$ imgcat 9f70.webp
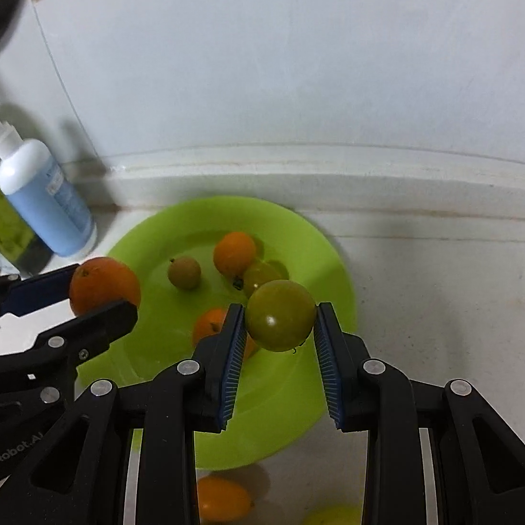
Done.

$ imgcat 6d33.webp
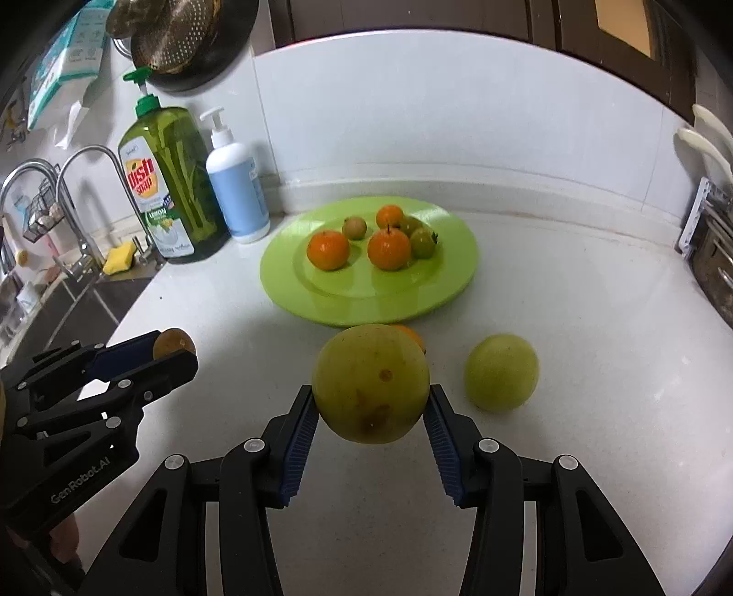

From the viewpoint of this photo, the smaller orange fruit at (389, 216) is 297mm away.
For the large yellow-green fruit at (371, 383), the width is 45mm.
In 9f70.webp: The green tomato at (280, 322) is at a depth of 106mm.
